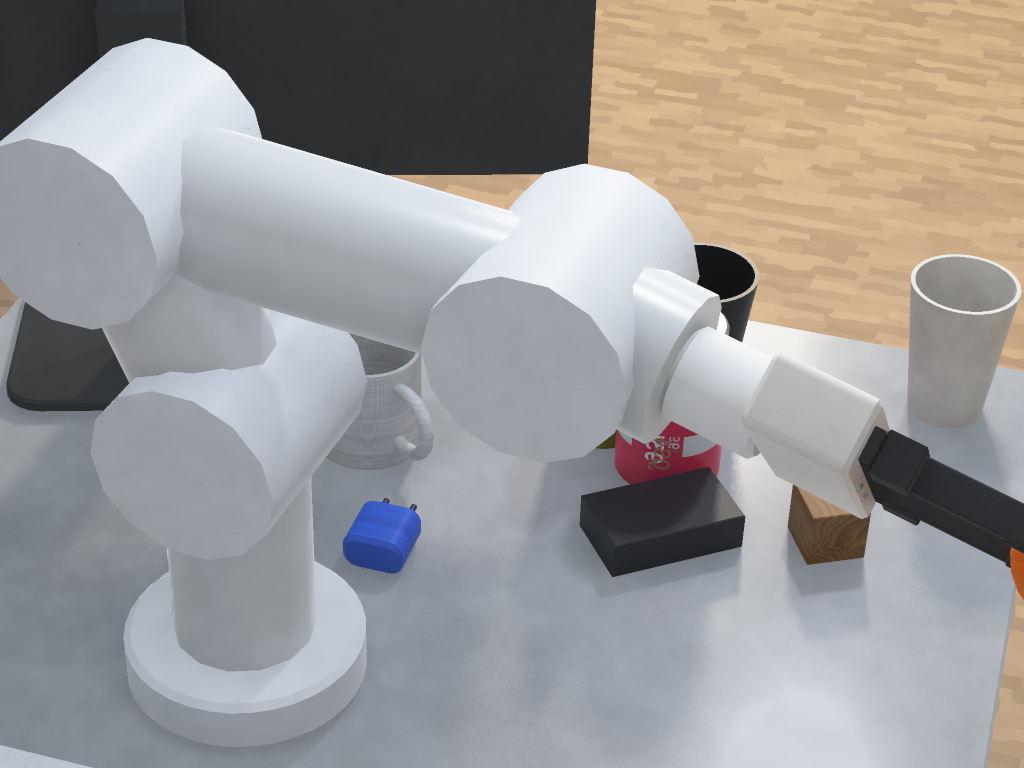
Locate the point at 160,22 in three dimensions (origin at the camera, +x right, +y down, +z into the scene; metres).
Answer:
(-0.227, -0.234, 1.403)

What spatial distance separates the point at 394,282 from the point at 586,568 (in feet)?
1.20

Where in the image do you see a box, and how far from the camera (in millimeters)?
(661, 521), 1392 millimeters

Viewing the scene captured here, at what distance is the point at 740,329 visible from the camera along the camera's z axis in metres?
1.51

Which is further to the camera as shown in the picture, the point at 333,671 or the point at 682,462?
the point at 682,462

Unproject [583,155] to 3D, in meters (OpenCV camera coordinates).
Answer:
(0.050, -0.159, 1.508)

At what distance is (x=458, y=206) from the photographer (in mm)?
1107

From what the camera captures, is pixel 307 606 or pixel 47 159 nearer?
pixel 47 159

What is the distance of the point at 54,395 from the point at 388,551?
29.7cm

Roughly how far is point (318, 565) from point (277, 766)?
0.14m

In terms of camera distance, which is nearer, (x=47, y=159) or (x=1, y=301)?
(x=47, y=159)

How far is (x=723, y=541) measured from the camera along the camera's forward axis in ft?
4.61

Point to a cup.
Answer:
(956, 338)

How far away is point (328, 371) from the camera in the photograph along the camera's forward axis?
119.3 cm

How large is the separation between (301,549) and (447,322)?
217 millimetres

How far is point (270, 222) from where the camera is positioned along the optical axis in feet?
3.58

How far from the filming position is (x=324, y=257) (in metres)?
1.09

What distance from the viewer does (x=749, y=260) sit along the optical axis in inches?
60.05

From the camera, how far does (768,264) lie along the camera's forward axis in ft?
9.33
